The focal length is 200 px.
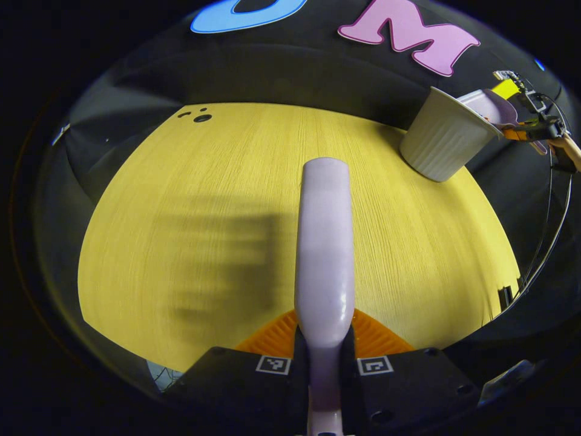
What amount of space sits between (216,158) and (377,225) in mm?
320

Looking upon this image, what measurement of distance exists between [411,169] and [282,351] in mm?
498

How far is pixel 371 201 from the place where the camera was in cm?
31.7

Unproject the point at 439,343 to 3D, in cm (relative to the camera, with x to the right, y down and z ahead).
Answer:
(21.9, 22.6, 16.8)

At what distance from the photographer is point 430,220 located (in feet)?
1.02

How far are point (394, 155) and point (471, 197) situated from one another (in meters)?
0.30

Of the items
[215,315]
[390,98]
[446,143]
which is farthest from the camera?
[390,98]

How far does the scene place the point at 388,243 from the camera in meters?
0.27

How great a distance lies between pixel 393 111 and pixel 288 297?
0.64 m

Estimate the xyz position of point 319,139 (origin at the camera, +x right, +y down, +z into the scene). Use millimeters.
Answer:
(62, -206, 409)

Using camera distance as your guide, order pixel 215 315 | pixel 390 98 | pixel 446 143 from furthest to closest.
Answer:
pixel 390 98 → pixel 446 143 → pixel 215 315

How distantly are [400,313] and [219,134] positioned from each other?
0.52 metres

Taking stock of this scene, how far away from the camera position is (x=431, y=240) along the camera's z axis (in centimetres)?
28.3

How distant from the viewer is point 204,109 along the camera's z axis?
46.4cm

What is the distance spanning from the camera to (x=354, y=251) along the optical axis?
0.26 meters

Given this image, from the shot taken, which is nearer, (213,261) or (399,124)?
(213,261)

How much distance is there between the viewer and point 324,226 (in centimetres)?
11.5

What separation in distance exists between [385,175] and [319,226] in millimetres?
331

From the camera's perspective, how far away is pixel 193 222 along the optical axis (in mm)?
256

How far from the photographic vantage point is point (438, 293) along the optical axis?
0.732 ft

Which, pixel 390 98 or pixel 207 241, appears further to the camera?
pixel 390 98

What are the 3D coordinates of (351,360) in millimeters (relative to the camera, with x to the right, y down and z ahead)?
(24, 74, 63)

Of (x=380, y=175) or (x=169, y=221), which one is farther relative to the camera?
(x=380, y=175)
